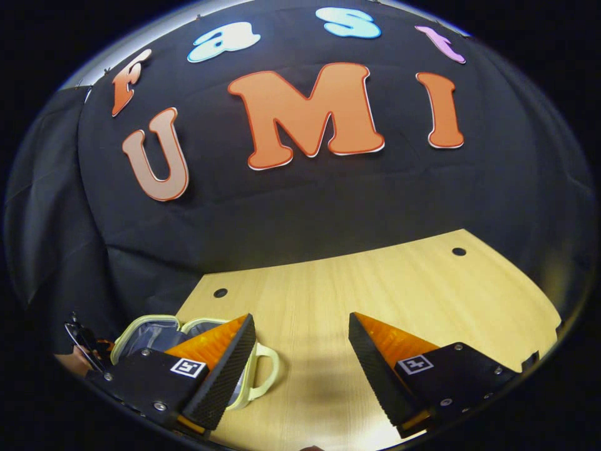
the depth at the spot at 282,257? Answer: Estimated at 68.3 centimetres.
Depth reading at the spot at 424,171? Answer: About 48.7 centimetres.
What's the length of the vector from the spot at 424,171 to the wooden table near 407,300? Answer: It's about 41.3 centimetres.
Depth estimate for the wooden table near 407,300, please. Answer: 43.4 centimetres, roughly.
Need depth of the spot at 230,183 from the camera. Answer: It's 51.3 centimetres away.
